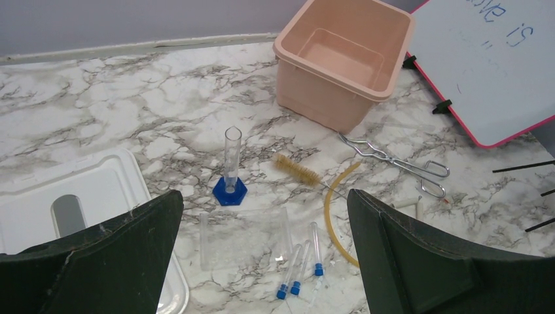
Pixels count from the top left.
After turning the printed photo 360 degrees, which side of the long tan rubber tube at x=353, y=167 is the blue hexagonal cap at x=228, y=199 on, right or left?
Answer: Left
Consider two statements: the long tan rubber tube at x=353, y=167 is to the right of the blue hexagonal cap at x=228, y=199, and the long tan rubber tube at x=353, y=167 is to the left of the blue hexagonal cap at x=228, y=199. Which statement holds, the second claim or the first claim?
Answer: The first claim
